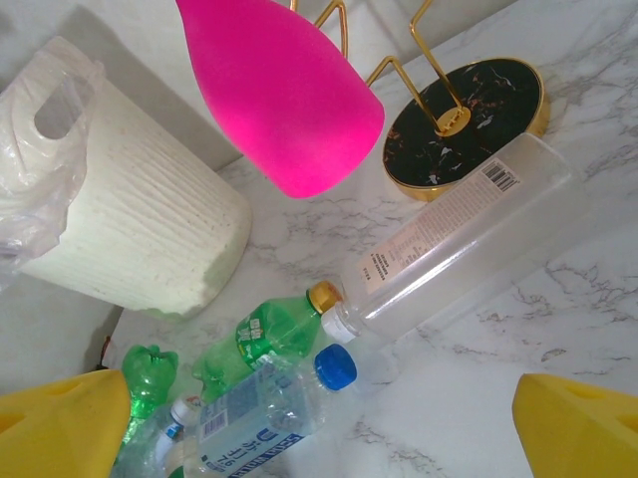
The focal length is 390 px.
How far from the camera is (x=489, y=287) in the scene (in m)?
0.283

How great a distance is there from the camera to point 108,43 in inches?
21.86

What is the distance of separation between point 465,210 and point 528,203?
0.124 ft

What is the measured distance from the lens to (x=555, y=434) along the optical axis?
7.8cm

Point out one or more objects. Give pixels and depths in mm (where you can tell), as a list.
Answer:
- marble desk (558, 329): 241 mm
- long clear bottle (459, 239)
- crushed green bottle (150, 373): 438 mm
- blue cap (336, 367): 290 mm

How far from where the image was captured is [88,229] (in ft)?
1.311

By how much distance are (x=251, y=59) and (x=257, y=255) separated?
343mm

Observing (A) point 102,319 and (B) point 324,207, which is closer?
(B) point 324,207

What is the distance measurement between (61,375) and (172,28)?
60.3cm

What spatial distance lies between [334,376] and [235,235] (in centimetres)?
28.7

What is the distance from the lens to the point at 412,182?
36.1 cm

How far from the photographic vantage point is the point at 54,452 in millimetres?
70

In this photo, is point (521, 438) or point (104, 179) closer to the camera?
point (521, 438)

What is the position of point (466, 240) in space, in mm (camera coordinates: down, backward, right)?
(-1, -255, 96)

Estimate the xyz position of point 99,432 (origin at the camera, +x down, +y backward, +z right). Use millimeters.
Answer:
(41, -83, -47)

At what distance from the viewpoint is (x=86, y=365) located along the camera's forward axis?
71.8 centimetres

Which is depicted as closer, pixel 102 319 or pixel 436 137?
pixel 436 137

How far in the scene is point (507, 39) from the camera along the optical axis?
40.4cm
